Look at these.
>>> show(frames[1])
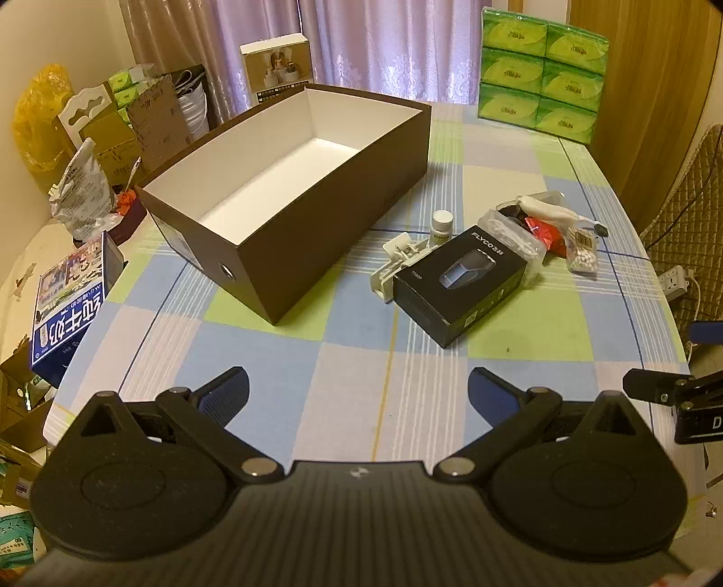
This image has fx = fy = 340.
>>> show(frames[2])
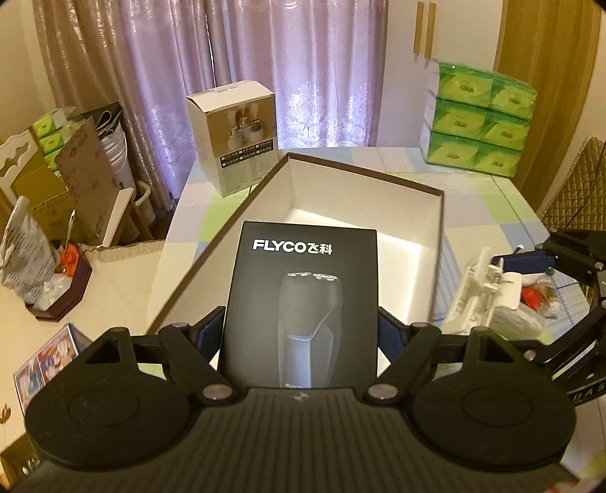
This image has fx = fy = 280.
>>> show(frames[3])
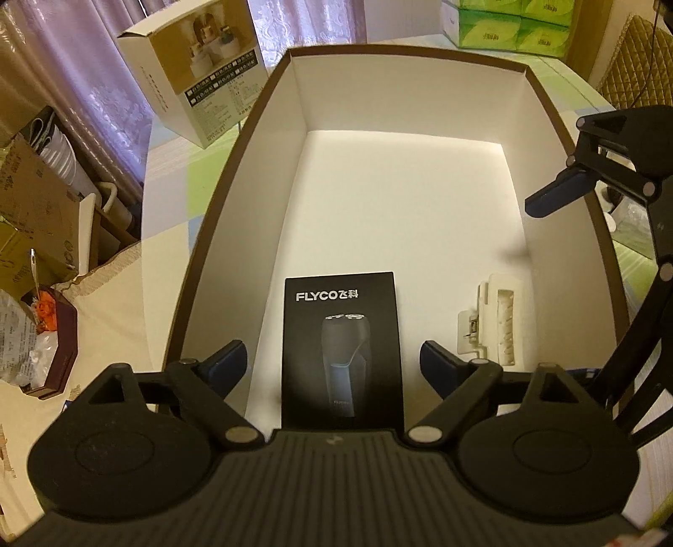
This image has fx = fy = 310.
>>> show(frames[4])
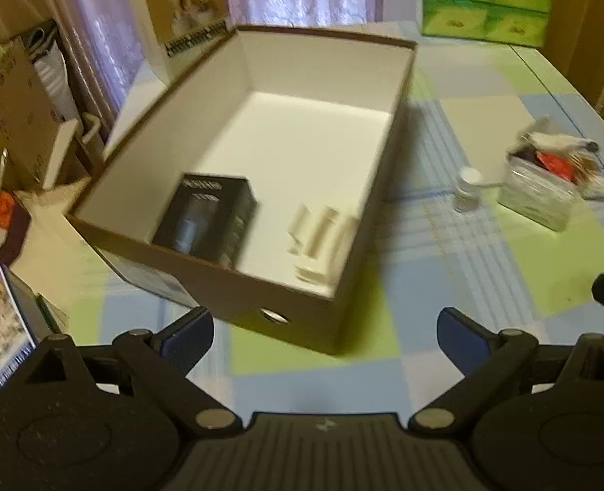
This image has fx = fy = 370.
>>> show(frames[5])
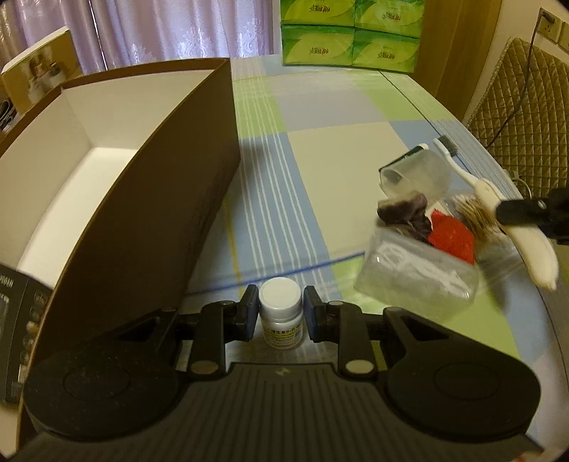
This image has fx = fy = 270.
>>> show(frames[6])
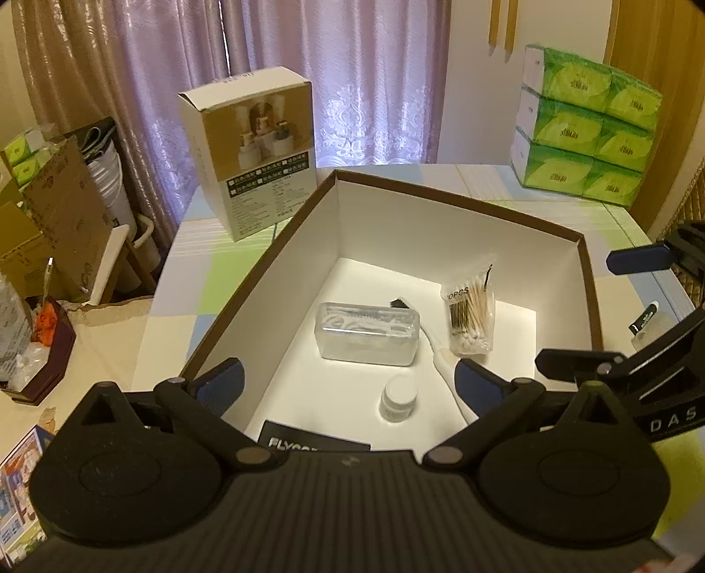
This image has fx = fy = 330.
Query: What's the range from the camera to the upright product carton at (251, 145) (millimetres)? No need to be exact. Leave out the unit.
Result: 335
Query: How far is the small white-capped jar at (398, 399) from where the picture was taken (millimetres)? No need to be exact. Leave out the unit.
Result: 231
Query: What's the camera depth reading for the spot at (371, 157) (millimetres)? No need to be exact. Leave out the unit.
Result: 1387
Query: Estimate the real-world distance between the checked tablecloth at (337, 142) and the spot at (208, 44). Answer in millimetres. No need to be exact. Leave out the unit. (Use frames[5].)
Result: 1171
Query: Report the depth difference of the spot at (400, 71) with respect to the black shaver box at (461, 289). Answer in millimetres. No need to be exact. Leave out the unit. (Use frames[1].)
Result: 1025
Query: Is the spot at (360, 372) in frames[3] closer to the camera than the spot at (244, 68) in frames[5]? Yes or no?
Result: yes
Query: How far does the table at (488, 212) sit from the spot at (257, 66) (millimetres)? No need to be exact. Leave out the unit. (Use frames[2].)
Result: 1230
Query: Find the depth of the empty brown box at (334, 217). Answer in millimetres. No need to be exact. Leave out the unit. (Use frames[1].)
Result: 356
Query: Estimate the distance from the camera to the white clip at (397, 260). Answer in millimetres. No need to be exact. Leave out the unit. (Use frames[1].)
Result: 356
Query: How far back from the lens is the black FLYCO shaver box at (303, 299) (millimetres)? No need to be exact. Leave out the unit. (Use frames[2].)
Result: 136
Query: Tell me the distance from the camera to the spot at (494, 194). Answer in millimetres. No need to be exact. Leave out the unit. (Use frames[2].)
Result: 547
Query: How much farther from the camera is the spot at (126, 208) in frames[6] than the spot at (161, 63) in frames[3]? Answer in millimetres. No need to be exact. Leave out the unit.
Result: 911
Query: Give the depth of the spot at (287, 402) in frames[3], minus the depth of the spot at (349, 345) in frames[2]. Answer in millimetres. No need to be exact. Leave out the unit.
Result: 66
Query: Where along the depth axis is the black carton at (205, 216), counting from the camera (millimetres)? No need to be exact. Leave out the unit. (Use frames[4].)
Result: 359
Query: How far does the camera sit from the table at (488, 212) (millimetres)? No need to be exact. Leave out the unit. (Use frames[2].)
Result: 509
